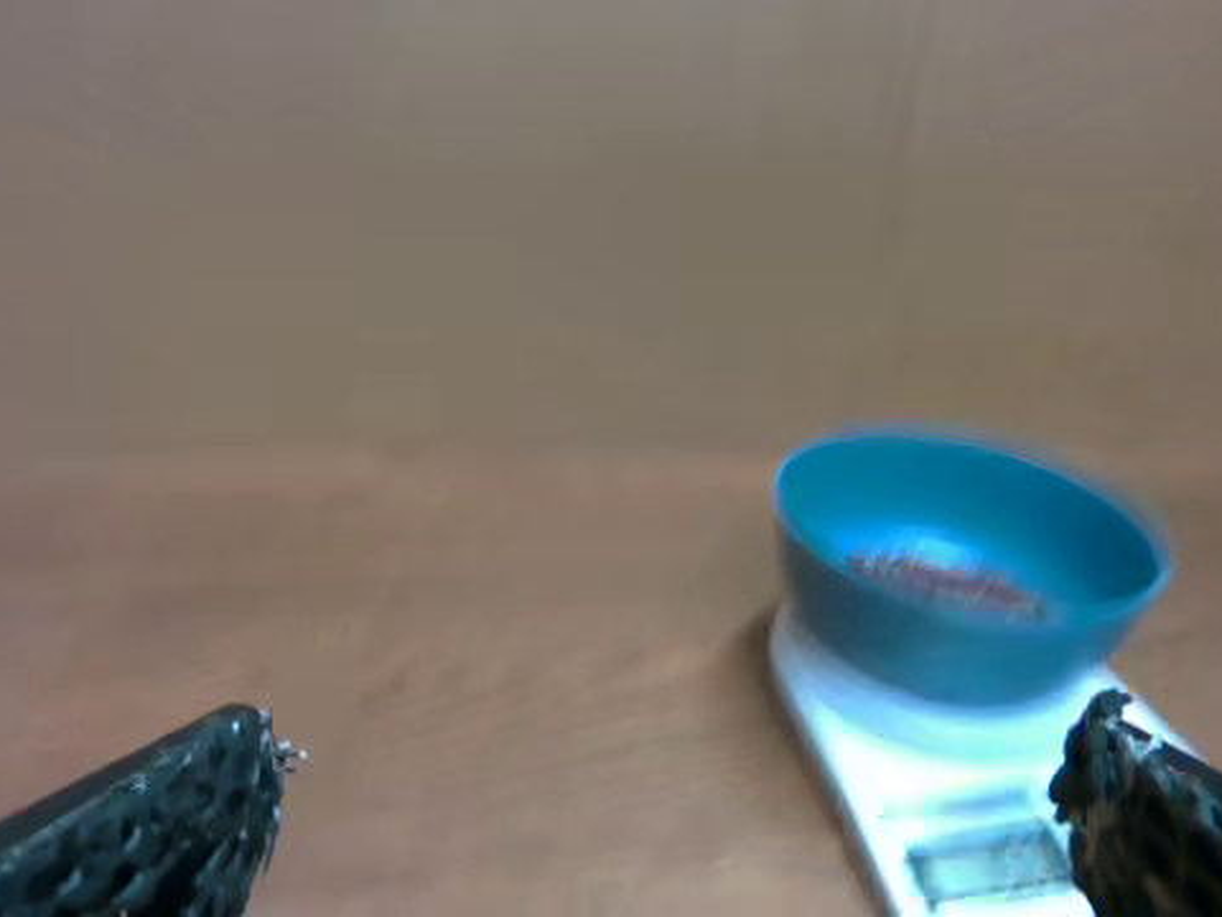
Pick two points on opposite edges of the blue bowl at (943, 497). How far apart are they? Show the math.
True span: about 15.3 cm
Opposite edges: (777, 505), (1126, 632)
Span in the image = sqrt((1126 - 777)^2 + (632 - 505)^2) = 371 px
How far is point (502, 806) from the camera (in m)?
0.326
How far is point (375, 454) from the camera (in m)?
0.608
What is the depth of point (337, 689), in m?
0.378
